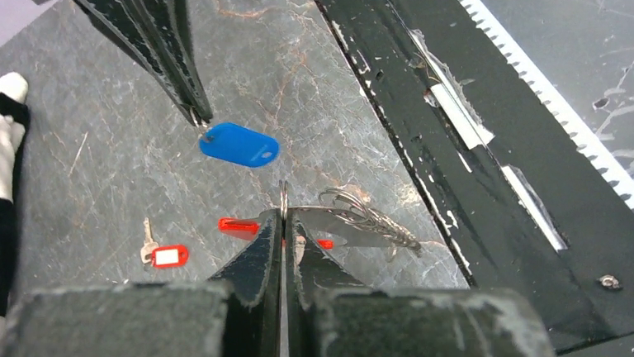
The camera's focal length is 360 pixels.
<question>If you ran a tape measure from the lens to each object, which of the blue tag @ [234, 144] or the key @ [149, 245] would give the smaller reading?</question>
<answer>The blue tag</answer>
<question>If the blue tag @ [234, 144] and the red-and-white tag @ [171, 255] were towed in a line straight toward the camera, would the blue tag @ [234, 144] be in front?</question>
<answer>Yes</answer>
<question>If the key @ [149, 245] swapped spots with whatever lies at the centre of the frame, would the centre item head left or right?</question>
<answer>Left</answer>
